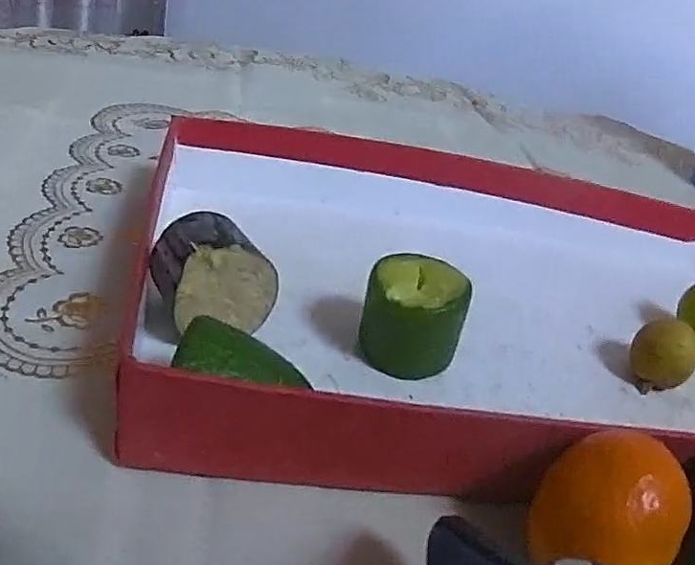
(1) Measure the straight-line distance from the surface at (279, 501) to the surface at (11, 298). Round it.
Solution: 12 centimeters
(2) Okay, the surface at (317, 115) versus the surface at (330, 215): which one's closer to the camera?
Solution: the surface at (330, 215)
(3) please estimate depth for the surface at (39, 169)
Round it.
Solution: 32 centimeters
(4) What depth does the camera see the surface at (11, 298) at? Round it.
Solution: 22 centimeters
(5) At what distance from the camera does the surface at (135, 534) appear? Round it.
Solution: 15 centimeters
